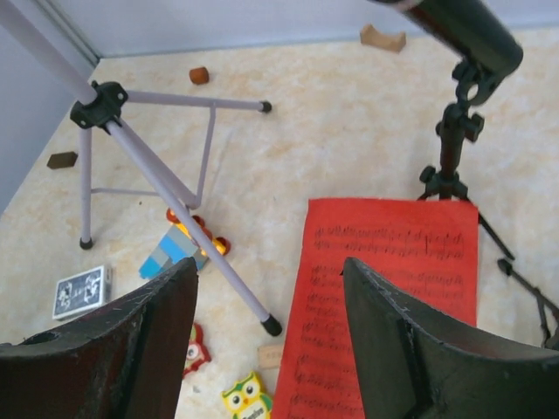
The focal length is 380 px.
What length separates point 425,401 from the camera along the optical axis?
68 millimetres

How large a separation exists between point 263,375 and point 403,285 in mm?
201

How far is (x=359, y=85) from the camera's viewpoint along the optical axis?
24.99 inches

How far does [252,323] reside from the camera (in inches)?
19.28

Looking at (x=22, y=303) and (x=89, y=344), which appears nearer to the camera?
(x=89, y=344)

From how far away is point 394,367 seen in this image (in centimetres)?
8.5

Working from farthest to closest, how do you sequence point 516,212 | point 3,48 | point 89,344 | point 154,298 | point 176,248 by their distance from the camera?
point 3,48
point 176,248
point 516,212
point 154,298
point 89,344

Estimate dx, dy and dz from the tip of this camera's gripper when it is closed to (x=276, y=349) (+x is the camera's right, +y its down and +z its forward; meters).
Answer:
(0.000, 0.147, 0.303)

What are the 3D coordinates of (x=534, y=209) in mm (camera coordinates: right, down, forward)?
(308, 0, 451)

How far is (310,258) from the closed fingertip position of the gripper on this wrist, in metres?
0.352

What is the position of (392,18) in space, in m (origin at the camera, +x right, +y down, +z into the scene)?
(0.200, -0.338, 0.666)

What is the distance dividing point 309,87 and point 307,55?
8.6cm

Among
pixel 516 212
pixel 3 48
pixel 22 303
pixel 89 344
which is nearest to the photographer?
pixel 89 344

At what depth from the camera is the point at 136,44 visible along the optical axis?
901mm

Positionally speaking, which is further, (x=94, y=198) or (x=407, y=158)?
(x=94, y=198)

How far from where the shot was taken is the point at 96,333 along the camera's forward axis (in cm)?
7.5

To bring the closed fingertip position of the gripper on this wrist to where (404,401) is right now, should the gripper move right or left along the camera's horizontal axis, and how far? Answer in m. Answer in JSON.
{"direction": "right", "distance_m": 0.030}

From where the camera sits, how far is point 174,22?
31.99 inches

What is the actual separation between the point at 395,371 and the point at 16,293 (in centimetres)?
74.3

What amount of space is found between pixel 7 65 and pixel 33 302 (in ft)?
1.694

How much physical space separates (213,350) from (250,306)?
0.090 meters

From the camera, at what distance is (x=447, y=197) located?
0.419 metres

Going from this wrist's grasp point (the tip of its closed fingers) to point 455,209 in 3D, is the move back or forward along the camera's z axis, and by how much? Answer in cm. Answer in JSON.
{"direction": "forward", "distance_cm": 26.7}

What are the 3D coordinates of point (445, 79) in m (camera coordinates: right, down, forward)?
(0.258, -0.202, 0.586)

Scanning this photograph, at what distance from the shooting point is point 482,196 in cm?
47.8
